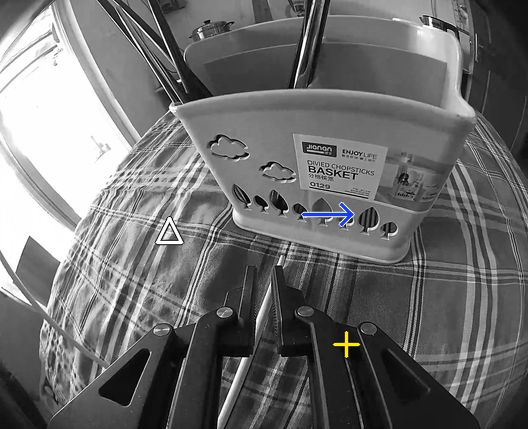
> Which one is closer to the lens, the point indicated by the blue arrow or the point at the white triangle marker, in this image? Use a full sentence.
Of the point at the white triangle marker and the point indicated by the blue arrow, the one nearer the lens is the point indicated by the blue arrow.
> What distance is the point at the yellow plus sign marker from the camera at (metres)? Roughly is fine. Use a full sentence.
The point at the yellow plus sign marker appears at a camera distance of 0.06 m.
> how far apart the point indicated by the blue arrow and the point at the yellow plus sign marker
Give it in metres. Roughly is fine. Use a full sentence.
Taking depth into account, the point indicated by the blue arrow and the point at the yellow plus sign marker are 0.07 m apart.
